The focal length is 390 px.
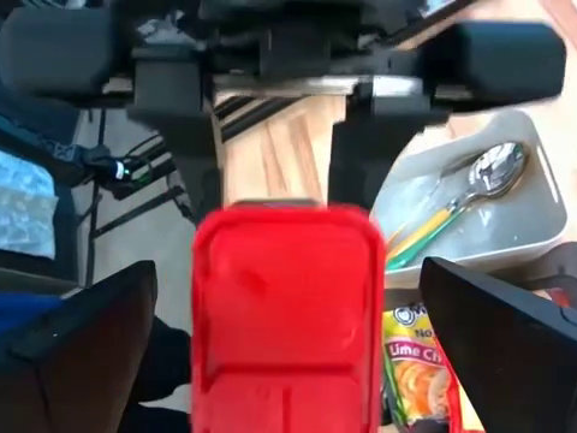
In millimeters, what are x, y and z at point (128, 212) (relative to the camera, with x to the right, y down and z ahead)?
(-959, -26, 2263)

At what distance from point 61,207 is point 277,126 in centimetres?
223.9

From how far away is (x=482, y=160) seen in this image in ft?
1.44

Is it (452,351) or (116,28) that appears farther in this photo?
(116,28)

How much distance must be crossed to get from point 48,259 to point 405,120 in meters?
2.48

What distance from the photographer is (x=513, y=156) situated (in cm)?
42.0

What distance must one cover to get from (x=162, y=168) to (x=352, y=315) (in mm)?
777

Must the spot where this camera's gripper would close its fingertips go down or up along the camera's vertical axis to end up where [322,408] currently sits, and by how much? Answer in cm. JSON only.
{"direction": "down", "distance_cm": 2.8}

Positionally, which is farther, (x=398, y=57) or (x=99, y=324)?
(x=398, y=57)

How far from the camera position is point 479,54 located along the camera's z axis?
13.2 centimetres

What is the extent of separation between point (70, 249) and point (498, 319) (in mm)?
2626

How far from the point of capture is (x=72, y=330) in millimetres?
65

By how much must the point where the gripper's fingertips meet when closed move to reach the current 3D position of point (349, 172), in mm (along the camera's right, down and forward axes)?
(22, -35, 49)

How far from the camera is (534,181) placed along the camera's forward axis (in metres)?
0.42

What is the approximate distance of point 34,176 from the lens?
230.9 cm

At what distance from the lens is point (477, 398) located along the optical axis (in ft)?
0.29

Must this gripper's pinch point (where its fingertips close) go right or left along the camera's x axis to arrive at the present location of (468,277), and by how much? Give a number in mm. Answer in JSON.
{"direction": "right", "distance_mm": 39}

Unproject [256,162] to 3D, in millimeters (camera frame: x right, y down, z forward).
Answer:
(-55, -91, 657)

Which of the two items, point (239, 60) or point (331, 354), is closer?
point (331, 354)

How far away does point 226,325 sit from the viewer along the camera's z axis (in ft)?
0.30

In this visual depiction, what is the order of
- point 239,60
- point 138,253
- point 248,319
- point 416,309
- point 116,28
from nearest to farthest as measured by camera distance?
point 248,319 → point 116,28 → point 239,60 → point 416,309 → point 138,253

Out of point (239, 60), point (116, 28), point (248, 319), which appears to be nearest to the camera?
point (248, 319)

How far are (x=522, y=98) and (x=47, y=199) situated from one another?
269.0 cm

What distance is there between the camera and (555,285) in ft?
1.28

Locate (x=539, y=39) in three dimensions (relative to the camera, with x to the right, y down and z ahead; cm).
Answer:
(8.3, -5.9, 13.3)

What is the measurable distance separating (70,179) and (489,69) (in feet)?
2.52

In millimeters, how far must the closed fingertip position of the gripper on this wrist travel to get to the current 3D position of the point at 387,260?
382
